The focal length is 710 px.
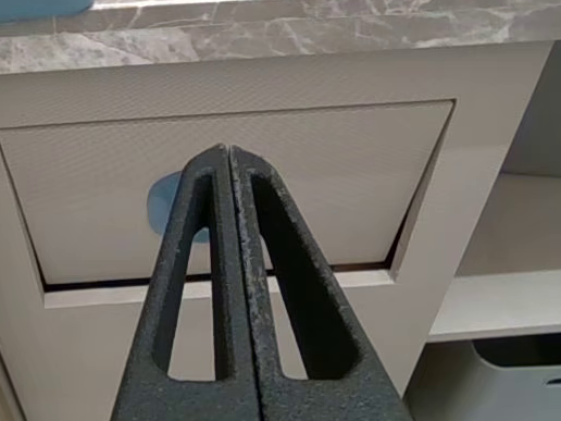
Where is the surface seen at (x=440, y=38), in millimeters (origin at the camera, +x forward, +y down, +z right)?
(405, -94, 85)

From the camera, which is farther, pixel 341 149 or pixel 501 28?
pixel 341 149

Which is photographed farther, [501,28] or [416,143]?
[416,143]

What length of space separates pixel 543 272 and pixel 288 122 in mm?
444

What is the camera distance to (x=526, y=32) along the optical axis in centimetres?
41.2

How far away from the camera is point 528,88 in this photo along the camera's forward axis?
49.1cm

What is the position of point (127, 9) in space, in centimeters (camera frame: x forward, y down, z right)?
(34.8, -10.2, -7.7)

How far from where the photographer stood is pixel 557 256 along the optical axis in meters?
0.83

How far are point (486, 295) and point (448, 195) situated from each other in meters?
0.25

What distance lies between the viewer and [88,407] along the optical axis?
0.74 metres

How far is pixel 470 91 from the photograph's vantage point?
0.49 meters

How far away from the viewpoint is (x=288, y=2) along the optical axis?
14.38 inches

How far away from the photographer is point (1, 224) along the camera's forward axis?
50.2 centimetres

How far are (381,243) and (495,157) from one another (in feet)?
0.41

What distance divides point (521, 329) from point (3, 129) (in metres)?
0.56

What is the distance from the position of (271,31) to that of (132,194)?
19.1cm

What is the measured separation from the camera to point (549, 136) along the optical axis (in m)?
0.84

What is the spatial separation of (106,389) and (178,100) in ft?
1.29

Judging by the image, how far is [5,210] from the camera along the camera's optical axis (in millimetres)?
493

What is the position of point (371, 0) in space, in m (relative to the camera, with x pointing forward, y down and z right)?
(0.375, -0.108, 0.045)
